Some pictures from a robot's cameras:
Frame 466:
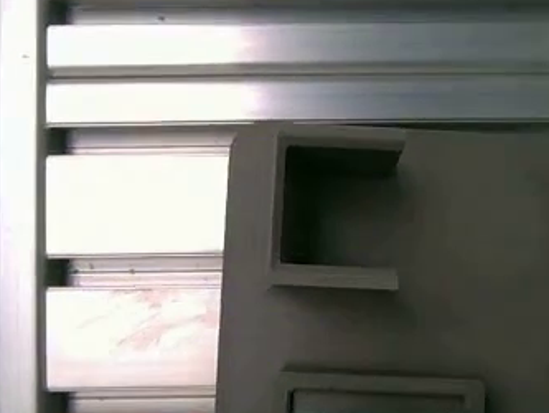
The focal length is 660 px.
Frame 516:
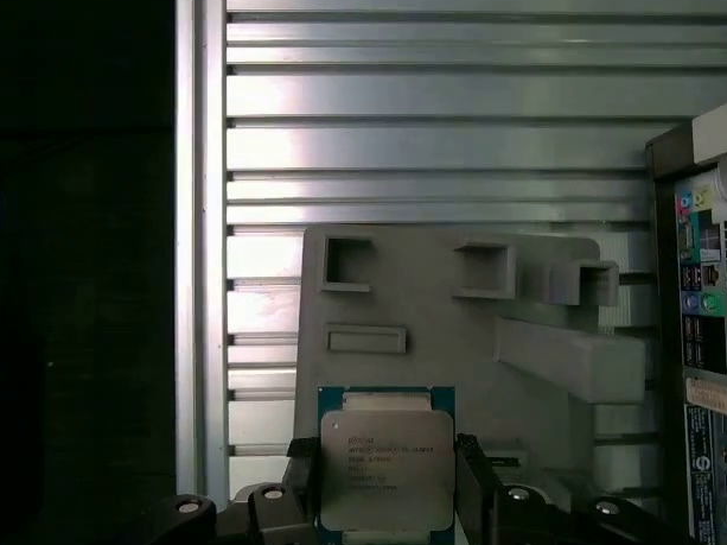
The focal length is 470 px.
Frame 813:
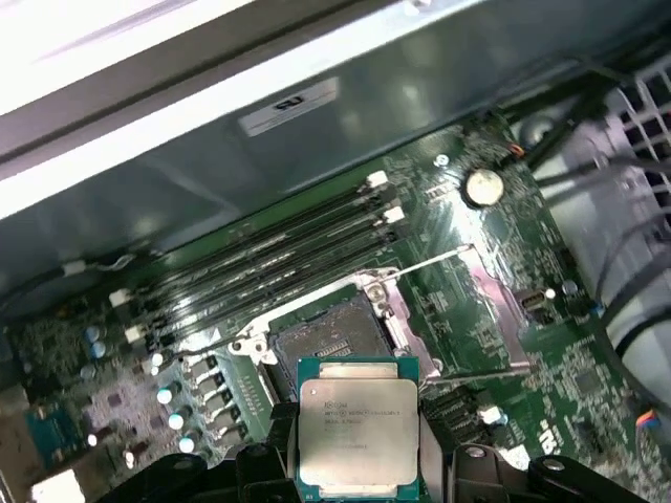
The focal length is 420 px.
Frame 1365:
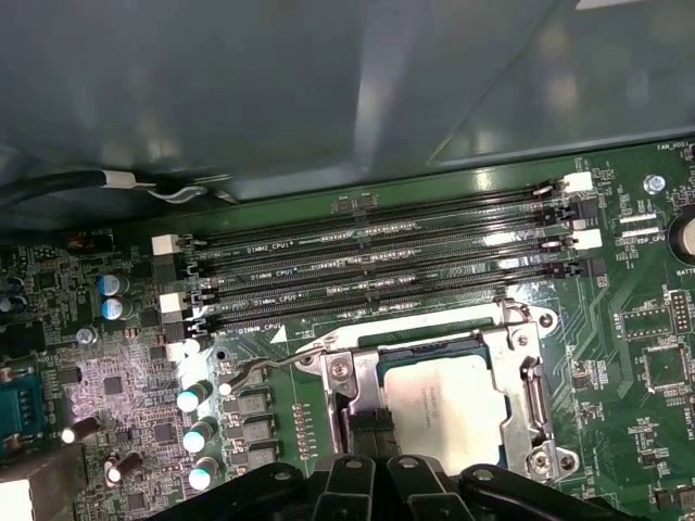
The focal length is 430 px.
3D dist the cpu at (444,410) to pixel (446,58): 5 inches
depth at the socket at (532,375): 6 inches
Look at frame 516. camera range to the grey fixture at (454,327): 13 inches
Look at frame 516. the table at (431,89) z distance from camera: 14 inches
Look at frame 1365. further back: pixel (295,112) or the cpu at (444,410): The cpu at (444,410)
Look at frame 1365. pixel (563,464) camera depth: 7 inches
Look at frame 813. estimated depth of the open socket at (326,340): 9 inches
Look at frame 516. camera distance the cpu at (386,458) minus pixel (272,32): -8 inches
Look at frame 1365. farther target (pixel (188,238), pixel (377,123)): Pixel (188,238)
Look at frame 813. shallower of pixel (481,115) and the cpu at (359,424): The cpu at (359,424)
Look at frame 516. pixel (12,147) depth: 44 inches
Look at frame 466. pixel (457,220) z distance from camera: 7 inches
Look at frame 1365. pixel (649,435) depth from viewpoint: 7 inches
